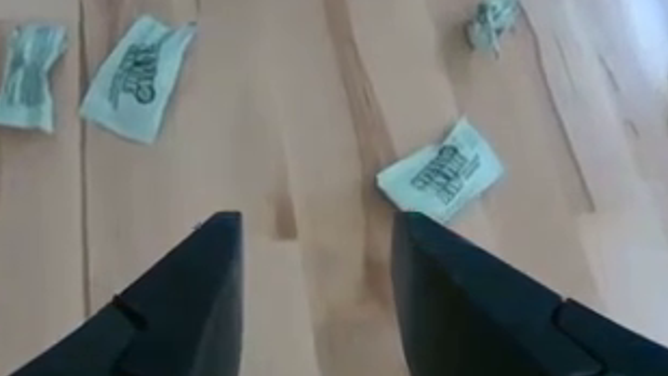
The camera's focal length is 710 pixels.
Estimate the pale green paper sweetener packet near column 446, row 173's real width, not how big it looks in the image. (in cm)
=> 3.1 centimetres
depth of the pale green paper sweetener packet near column 446, row 173
[A] 31.7 centimetres
[B] 15.4 centimetres
=> A
